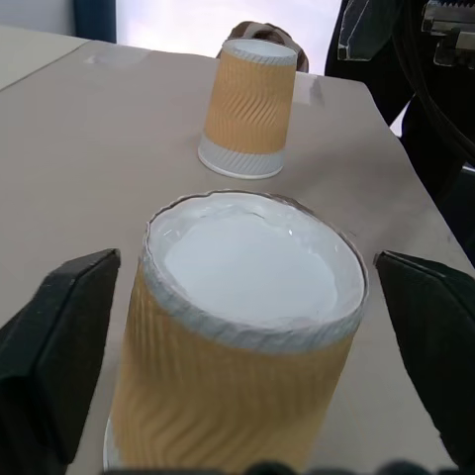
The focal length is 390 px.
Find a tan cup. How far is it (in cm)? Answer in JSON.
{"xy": [243, 139], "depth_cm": 27.9}
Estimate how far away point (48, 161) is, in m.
0.275
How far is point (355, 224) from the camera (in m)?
0.258
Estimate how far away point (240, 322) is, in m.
0.073
